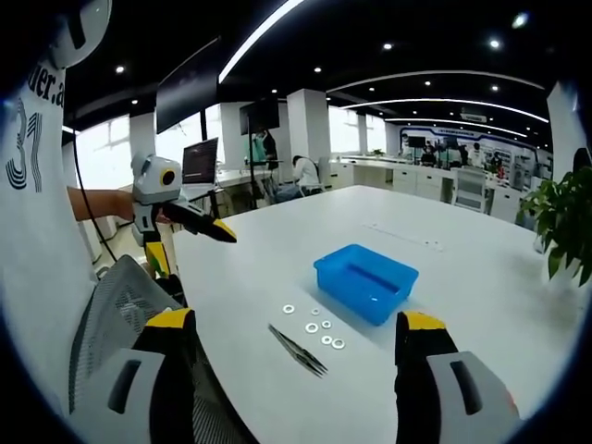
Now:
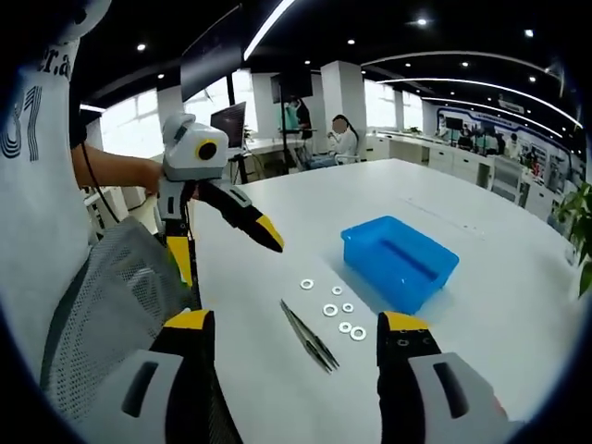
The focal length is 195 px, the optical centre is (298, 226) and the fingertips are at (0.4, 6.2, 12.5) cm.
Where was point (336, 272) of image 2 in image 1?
[312, 296]
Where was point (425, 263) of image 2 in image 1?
[388, 280]
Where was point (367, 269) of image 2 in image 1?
[339, 291]
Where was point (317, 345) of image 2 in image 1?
[306, 356]
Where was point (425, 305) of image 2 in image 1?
[391, 315]
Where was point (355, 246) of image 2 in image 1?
[327, 273]
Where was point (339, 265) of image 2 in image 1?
[314, 290]
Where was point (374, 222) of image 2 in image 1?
[341, 251]
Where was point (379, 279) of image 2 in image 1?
[350, 299]
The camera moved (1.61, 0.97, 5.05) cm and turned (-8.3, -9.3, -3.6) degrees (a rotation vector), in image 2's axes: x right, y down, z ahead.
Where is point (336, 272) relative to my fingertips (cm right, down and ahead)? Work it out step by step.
Same point in image 1: (312, 296)
Lens distortion: small
Without the rotation = (312, 296) rotated by (8.3, 9.3, 3.6) degrees = (340, 268)
Disparity in x = 340 - 336 = 4 px, too small to triangulate
Estimated depth ≈ 30.4 cm
Right of the camera ≈ 6.1 cm
Down from the camera ≈ 7.5 cm
Offset = (right, down, depth) - fingertips = (6.1, 7.5, 30.4) - (0.4, 6.2, 12.5) = (5.7, 1.3, 17.9) cm
Would the fingertips close on that exact spot? no
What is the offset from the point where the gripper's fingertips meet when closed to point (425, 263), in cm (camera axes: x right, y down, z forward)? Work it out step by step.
Same point in image 1: (388, 280)
Lens distortion: too large to triangulate
Estimated depth ≈ 28.0 cm
Right of the camera ≈ 21.8 cm
Down from the camera ≈ 6.4 cm
Offset = (right, down, depth) - fingertips = (21.8, 6.4, 28.0) - (0.4, 6.2, 12.5) = (21.4, 0.2, 15.5) cm
Would the fingertips close on that exact spot? no
